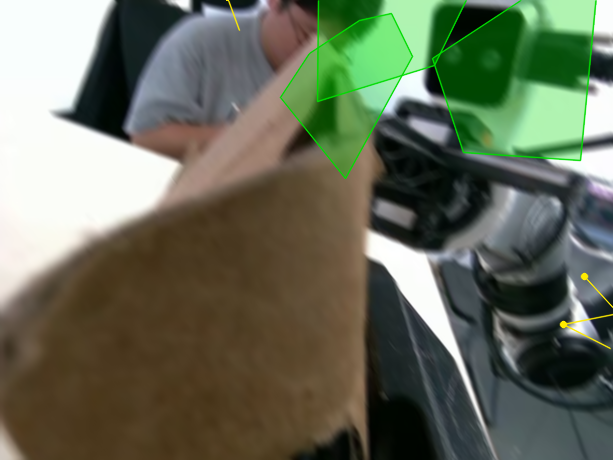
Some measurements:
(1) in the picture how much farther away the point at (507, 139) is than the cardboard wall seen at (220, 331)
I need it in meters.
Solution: Approximately 0.137 metres.
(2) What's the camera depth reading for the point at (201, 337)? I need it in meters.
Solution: Approximately 0.051 metres.
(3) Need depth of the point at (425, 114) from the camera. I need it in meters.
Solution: Approximately 0.185 metres.
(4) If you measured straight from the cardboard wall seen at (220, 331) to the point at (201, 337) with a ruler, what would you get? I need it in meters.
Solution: Approximately 0.002 metres.
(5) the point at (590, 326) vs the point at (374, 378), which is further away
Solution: The point at (590, 326).
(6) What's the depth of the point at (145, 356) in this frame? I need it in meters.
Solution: Approximately 0.049 metres.
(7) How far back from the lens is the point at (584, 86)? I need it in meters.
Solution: Approximately 0.164 metres.
